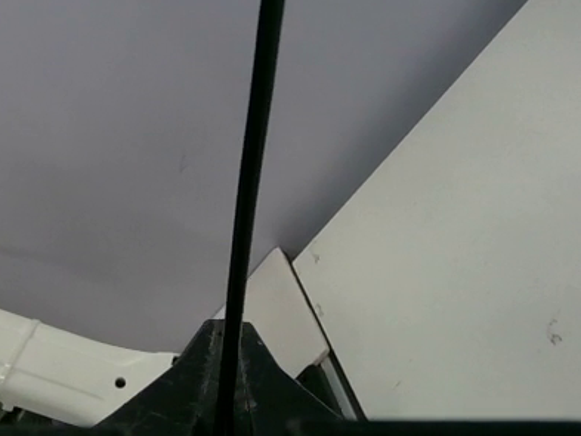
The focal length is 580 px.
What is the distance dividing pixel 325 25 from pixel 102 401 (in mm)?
409

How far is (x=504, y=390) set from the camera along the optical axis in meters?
0.369

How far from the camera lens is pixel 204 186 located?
2.031ft

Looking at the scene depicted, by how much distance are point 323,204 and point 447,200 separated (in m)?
0.185

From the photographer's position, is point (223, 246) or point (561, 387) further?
point (223, 246)

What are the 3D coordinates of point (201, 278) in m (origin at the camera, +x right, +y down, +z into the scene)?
(-0.103, 0.071, 0.669)

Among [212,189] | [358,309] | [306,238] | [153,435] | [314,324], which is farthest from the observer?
[306,238]

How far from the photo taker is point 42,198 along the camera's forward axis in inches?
22.69

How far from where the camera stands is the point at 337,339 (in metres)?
0.512

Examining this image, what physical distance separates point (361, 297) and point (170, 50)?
28.9 centimetres

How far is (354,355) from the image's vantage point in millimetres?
487

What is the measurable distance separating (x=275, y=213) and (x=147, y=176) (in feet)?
0.489

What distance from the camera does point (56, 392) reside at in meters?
0.331

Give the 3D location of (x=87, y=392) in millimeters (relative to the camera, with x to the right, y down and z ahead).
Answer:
(-122, 105, 335)

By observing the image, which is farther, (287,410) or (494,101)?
(494,101)

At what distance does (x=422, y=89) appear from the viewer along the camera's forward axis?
0.631 metres

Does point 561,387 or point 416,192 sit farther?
point 416,192

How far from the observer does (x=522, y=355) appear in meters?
0.374

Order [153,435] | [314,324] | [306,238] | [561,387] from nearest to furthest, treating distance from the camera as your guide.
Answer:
[153,435] → [561,387] → [314,324] → [306,238]

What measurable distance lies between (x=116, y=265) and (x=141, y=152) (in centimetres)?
13.5

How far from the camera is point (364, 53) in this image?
60.0 centimetres

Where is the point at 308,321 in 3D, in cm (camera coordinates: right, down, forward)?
(1.6, 9.9, 55.5)

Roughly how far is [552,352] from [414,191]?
21.7 centimetres
